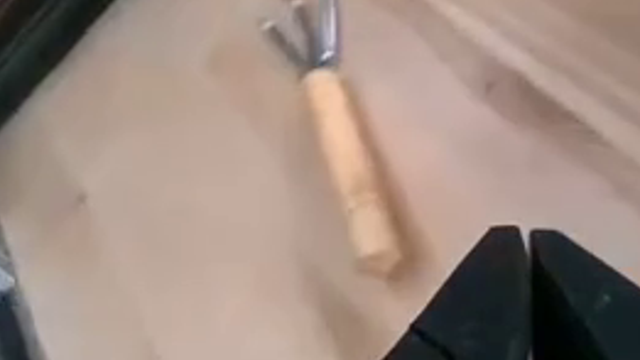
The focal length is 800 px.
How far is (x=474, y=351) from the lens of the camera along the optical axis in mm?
69

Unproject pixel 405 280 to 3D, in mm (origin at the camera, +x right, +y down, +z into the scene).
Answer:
(30, 34, 275)

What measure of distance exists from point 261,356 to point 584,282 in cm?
23.1

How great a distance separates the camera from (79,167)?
1.395 feet

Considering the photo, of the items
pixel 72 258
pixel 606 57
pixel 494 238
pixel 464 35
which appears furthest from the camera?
pixel 72 258

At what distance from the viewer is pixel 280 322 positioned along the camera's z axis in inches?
11.94

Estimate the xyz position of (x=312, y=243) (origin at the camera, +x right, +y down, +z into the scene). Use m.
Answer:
(-0.001, 0.024, 0.309)

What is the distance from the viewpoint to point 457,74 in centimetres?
29.6

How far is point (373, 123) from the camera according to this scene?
12.30 inches

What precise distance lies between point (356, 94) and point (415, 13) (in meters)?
0.041

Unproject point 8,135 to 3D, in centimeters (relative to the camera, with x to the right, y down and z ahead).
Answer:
(-17.2, -2.6, 48.3)

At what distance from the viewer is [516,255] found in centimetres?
9.2

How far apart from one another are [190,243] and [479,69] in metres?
0.145

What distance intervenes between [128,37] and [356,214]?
0.222m

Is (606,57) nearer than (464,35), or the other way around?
(606,57)

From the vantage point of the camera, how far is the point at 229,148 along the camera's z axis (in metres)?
0.359

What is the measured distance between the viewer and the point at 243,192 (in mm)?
343

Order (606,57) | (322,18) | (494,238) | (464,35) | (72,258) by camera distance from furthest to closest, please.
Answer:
(72,258) > (322,18) > (464,35) > (606,57) > (494,238)

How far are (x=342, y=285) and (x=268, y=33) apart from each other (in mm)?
139

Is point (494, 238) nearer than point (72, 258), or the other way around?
point (494, 238)

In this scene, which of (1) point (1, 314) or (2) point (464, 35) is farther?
(1) point (1, 314)

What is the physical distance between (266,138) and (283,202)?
0.035m

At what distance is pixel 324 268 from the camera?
0.985 feet
